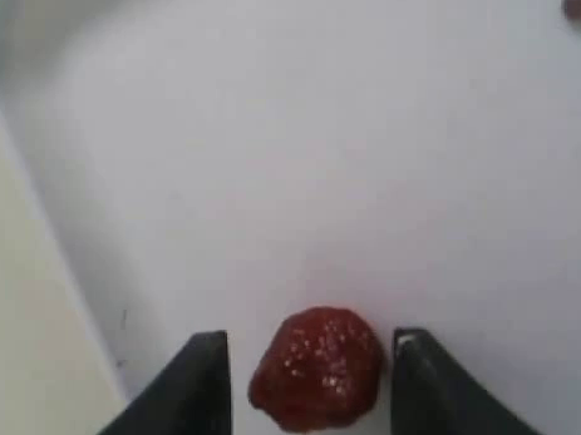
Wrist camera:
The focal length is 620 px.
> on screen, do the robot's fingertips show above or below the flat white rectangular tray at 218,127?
below
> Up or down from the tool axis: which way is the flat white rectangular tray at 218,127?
up
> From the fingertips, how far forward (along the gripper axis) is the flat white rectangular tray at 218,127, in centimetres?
2.7
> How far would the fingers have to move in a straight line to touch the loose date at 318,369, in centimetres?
0.3
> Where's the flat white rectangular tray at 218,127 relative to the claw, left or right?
left
